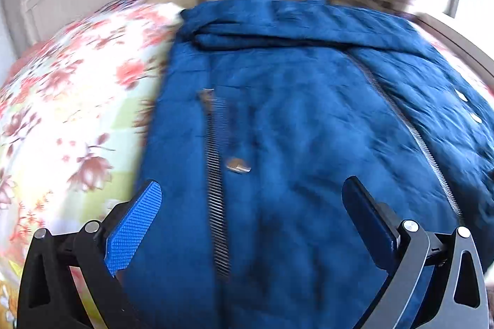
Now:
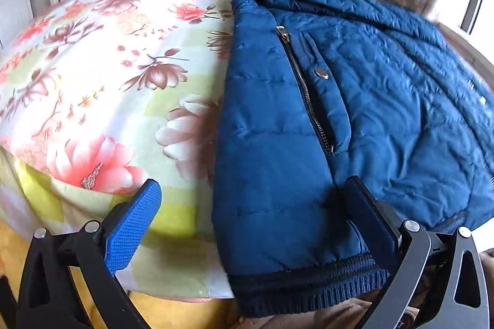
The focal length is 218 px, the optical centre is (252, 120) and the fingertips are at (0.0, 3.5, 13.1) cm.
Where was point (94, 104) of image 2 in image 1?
[45, 208]
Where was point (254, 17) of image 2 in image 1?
[183, 77]
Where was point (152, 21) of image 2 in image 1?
[88, 97]
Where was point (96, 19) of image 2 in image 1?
[38, 108]
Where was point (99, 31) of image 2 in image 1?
[39, 126]
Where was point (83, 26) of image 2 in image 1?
[29, 116]
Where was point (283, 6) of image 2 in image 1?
[226, 46]
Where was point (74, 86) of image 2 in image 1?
[29, 191]
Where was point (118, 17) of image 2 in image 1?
[54, 102]
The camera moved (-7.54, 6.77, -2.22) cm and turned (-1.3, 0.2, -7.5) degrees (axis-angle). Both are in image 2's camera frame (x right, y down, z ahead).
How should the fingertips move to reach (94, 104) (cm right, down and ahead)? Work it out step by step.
Same point in image 1: (45, 208)
Lens distortion: too large to triangulate
Depth by eye ~ 14.3 cm
Right of the camera ~ -12.9 cm
Down from the camera ~ -1.3 cm
From the fingertips = (right, down, depth) - fingertips = (-12.9, -1.3, 14.3) - (0.0, 3.5, 13.1) = (-12.9, -4.8, 1.2) cm
Between the fingers? no
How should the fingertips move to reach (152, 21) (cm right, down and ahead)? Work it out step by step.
Same point in image 1: (88, 97)
Lens distortion: too large to triangulate
Depth by eye ~ 24.6 cm
Right of the camera ~ -13.3 cm
Down from the camera ~ -13.2 cm
From the fingertips = (right, down, depth) - fingertips = (-13.3, -13.2, 24.6) - (0.0, 3.5, 13.1) = (-13.3, -16.7, 11.5) cm
Between the fingers? no
